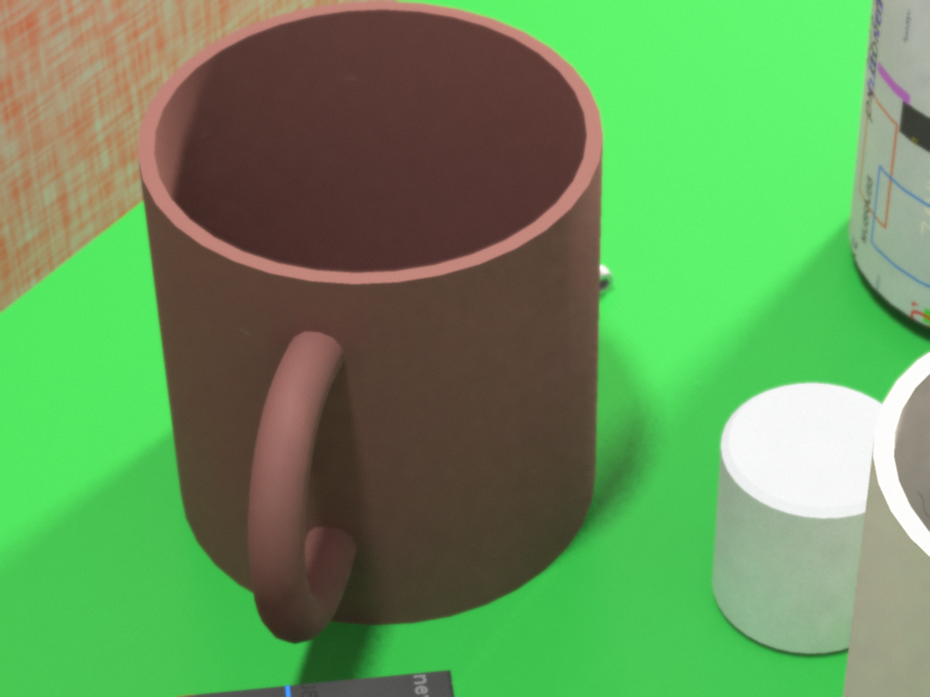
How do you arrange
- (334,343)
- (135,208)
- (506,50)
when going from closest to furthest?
(334,343)
(506,50)
(135,208)

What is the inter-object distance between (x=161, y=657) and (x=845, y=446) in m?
0.137

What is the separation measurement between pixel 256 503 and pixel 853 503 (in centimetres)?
11.1

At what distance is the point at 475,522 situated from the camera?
1.645 ft

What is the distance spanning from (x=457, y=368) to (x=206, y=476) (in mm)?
64

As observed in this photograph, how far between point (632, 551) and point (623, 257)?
92mm

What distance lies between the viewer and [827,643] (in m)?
0.504

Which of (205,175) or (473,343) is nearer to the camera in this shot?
(473,343)

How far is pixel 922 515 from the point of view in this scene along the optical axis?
0.434m

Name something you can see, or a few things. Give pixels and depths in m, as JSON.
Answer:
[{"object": "mug", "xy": [382, 357], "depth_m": 0.468}]

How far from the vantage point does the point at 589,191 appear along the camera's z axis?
18.79 inches

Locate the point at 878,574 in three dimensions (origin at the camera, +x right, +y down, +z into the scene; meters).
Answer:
(0.063, 0.034, 0.399)

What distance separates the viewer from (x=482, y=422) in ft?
1.591

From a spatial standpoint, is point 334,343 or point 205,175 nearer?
point 334,343

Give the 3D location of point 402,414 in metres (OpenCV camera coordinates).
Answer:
(-0.011, 0.012, 0.477)

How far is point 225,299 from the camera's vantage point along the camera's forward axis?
0.469 m

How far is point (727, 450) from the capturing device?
0.493m

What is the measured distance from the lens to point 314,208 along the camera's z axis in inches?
21.55
